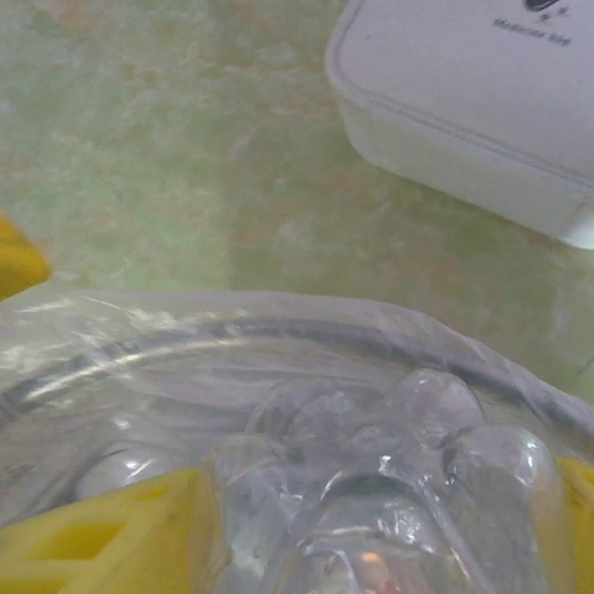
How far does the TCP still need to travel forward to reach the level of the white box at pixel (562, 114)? About 25.5 cm.
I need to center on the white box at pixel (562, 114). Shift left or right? Right.
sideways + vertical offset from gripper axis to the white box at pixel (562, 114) Right by 12.4 cm and up by 5.1 cm.
